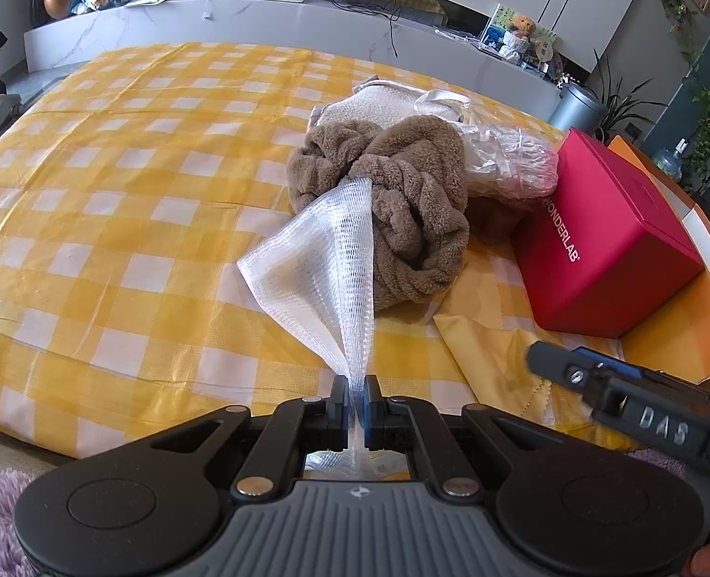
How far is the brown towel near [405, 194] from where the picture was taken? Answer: 19.2 cm
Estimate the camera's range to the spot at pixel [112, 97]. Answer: 29.6 cm
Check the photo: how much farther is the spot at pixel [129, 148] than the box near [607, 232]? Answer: 7.0 cm
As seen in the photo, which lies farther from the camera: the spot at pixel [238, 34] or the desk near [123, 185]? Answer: the spot at pixel [238, 34]
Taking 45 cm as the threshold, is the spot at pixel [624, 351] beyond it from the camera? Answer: no
